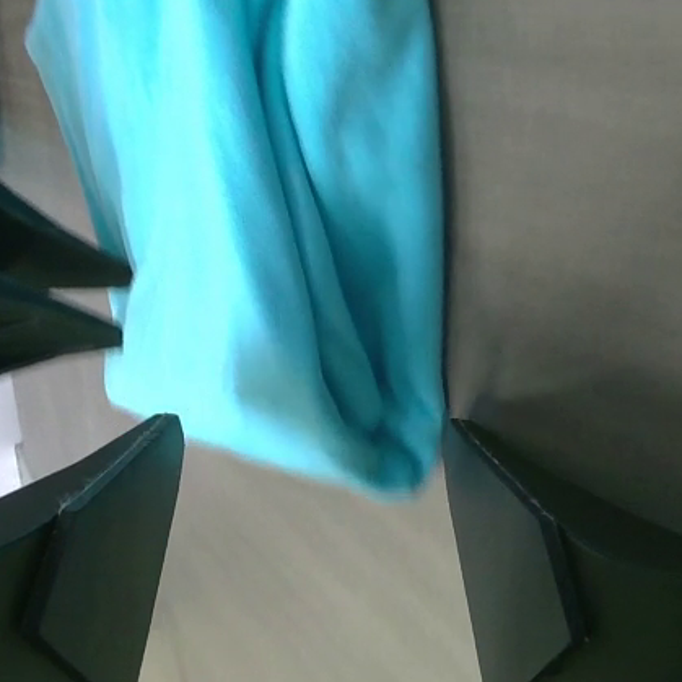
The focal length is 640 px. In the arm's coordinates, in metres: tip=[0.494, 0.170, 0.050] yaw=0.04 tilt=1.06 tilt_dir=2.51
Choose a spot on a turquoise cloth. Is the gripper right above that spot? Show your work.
Turquoise cloth: pixel (244, 104)
Going straight down, the gripper lands at: (343, 419)
Offset right in the image ≈ -0.028 m
Offset up in the image ≈ 0.072 m
Image right, in the arm's axes = (cos(yaw), sin(yaw)) = (cos(0.04), sin(0.04)) = (0.999, 0.040)
Image up, in the arm's axes = (-sin(yaw), cos(yaw)) = (-0.040, 0.999)
Move = offset right × image right + offset up × image up = -0.028 × (0.999, 0.040) + 0.072 × (-0.040, 0.999) = (-0.031, 0.071) m
New position = tip + move = (0.494, 0.170) + (-0.031, 0.071) = (0.463, 0.241) m
Distance to move = √((-0.031)² + 0.071²) = 0.077 m
Lined up (within 0.02 m)? 0.077 ≥ 0.02, so no
